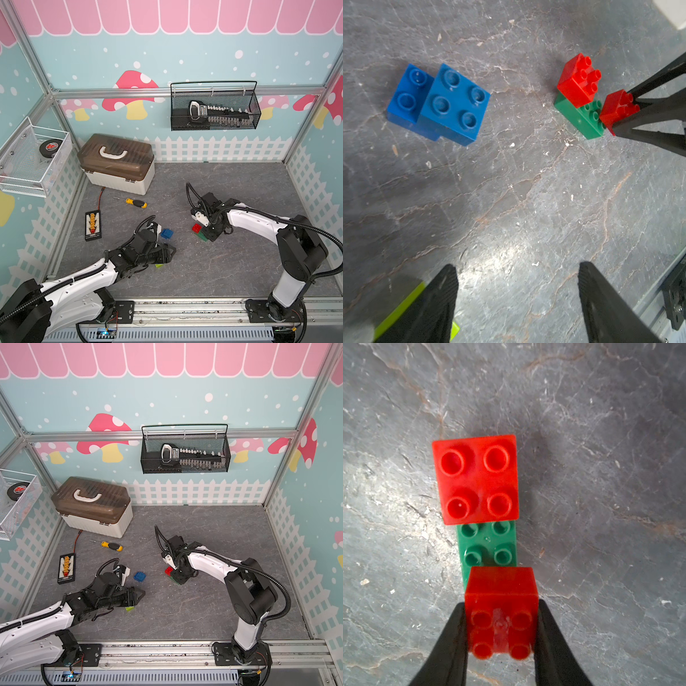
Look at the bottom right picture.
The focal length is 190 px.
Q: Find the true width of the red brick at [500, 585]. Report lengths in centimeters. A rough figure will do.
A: 3
